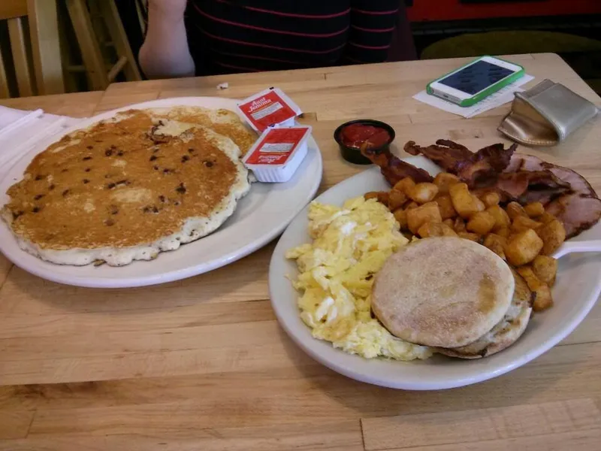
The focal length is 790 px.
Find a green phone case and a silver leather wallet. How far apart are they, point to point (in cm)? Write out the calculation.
Green phone case: at (487, 90), depth ~ 88.6 cm
Silver leather wallet: at (546, 114), depth ~ 80.6 cm
Offset in the image plane ~ 5.6 cm
Depth offset = 88.6 - 80.6 = 8.0 cm
Total distance = sqrt(offset in the image plane**2 + depth offset**2) = sqrt(5.6**2 + 8.0**2) = 9.8 cm
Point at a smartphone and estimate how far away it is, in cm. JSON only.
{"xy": [475, 80], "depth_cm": 90.5}
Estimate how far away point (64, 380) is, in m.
0.632
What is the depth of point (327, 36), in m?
1.017
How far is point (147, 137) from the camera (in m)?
0.804
